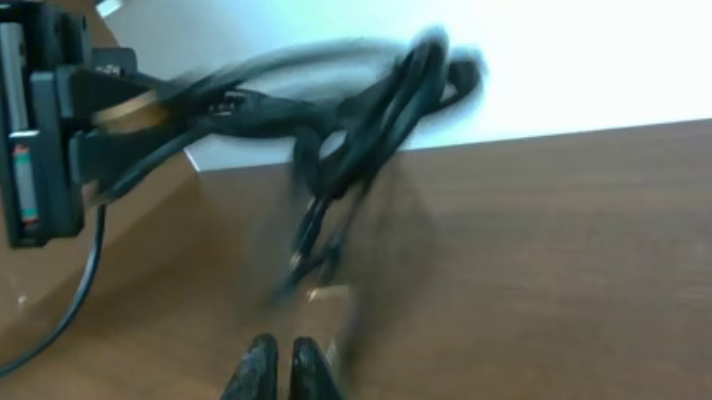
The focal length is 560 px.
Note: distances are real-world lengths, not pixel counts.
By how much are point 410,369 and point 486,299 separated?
91 millimetres

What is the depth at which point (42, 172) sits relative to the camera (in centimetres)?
21.1

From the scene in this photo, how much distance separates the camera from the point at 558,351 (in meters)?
0.423

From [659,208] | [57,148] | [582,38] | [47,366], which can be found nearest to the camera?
[57,148]

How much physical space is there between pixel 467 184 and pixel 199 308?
13.86 inches

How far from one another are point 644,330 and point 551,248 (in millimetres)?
120

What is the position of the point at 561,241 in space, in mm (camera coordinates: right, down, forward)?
(179, 35, 520)

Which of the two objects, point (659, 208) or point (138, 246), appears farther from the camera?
point (138, 246)

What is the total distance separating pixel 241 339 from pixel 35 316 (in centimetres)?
47.3

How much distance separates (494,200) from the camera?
2.025 feet

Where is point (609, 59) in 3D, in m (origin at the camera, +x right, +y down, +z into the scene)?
(0.259, -0.146, 0.598)

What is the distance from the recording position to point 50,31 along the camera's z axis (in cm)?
22.4

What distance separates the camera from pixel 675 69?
22.60 inches

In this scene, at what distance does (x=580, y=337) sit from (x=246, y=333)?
32.4 cm

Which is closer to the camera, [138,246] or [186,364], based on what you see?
[186,364]

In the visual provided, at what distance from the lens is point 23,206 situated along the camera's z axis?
213mm

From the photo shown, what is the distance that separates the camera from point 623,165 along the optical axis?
576mm

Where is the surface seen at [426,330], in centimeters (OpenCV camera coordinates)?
(5.7, 10.9, 49.0)

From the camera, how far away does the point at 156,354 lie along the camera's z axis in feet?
2.039

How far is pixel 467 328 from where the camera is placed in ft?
1.555

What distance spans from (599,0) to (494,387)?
0.389 metres

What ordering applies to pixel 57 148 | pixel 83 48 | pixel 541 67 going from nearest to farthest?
pixel 57 148 → pixel 83 48 → pixel 541 67

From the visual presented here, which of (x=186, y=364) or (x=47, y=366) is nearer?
(x=186, y=364)
